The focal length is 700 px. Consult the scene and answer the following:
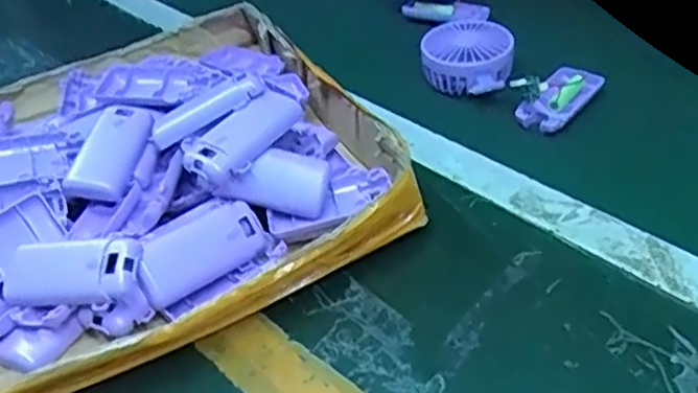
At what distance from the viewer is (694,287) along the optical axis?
0.461 meters

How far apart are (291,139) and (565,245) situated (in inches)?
9.16

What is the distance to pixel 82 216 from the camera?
537 millimetres

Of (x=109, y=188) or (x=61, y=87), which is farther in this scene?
(x=61, y=87)

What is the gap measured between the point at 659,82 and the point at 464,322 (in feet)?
2.215

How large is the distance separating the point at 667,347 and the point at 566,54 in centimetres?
64.8

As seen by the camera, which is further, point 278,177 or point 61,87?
point 61,87

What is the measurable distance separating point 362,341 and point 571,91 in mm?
340

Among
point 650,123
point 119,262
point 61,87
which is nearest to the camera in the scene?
point 119,262

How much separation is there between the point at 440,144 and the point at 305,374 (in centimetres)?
25.6

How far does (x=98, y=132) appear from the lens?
21.75 inches

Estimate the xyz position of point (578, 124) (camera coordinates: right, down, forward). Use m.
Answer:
(0.333, -0.104, 1.017)

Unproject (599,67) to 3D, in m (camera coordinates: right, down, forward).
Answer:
(0.359, -0.185, 1.004)

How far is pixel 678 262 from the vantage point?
18.84 inches

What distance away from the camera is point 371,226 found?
482 millimetres

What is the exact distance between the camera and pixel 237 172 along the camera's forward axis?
19.59 inches

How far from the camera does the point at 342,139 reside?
0.607 meters

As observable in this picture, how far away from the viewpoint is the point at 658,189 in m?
0.973

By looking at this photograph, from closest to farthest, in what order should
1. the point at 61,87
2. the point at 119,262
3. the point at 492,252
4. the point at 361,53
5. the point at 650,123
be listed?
1. the point at 119,262
2. the point at 492,252
3. the point at 61,87
4. the point at 650,123
5. the point at 361,53

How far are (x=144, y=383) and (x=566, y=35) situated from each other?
0.796m

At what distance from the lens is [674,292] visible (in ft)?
1.515

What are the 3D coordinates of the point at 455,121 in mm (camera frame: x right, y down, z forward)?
(176, -124, 1160)

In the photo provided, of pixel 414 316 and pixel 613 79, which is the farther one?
pixel 613 79
